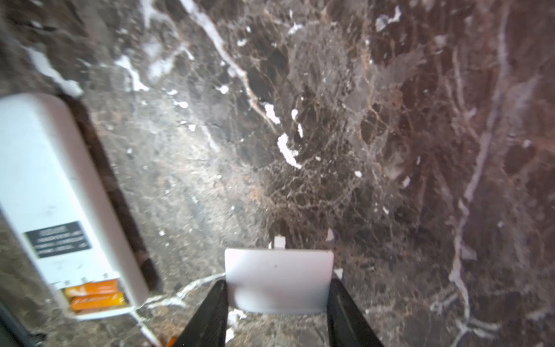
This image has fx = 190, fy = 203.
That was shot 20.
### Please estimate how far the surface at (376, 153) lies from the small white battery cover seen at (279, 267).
8.0 cm

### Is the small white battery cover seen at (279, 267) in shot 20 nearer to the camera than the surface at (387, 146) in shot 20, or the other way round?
The small white battery cover seen at (279, 267) in shot 20

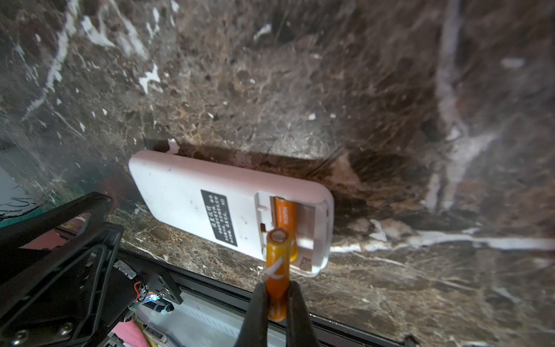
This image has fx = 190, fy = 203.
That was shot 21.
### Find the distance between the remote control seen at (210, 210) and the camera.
11.1 cm

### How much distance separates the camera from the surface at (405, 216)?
8.5 cm

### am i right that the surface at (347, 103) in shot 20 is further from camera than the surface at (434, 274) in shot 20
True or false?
False

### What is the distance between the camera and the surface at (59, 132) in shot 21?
18.1 cm

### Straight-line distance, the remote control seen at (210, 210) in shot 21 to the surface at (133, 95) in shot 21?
8.0 cm

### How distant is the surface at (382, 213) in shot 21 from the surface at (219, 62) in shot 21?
9.6 cm

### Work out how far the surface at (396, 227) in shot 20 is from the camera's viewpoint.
12.3 cm

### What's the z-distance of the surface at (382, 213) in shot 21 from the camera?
8.9 cm

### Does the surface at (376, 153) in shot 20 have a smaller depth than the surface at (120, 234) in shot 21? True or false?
True

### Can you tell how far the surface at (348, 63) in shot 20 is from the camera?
10.0 cm

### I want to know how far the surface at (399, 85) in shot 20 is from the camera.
10.2 cm

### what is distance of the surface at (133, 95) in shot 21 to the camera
11.7 cm

